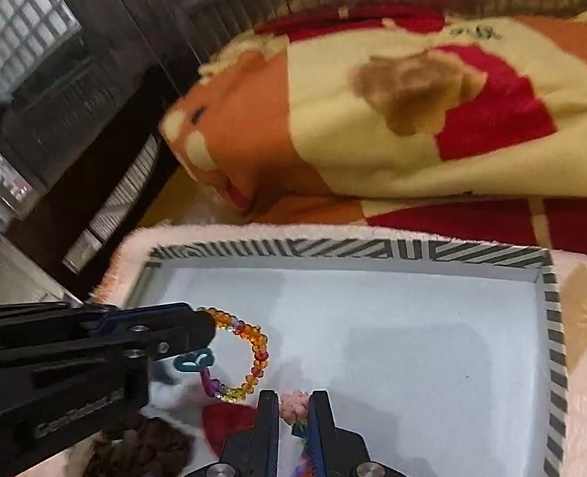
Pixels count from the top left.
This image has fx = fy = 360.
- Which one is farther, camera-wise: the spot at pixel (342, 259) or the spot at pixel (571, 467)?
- the spot at pixel (342, 259)
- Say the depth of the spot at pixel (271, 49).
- about 16in
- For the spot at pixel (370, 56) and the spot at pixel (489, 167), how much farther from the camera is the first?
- about 3in
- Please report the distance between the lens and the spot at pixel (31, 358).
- about 3in
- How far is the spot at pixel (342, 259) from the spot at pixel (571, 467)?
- about 8in
